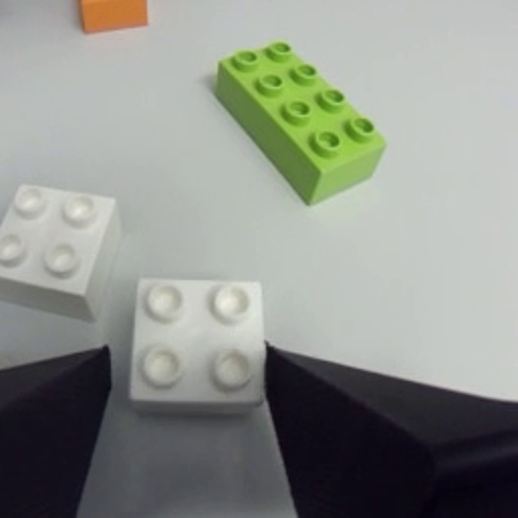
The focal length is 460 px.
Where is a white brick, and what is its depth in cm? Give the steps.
Position in the image: (200, 343)
Edges: (132, 343), (265, 347)
Span in the image = √((265 - 132)² + (347 - 343)²) = 133 px
True span ≈ 3.2 cm
Distance from the camera = focal length × true span / span in the image = 460 × 3.2 / 133 = 11.1 cm
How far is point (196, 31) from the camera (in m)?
0.21
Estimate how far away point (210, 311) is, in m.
0.11
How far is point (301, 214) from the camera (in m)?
0.15
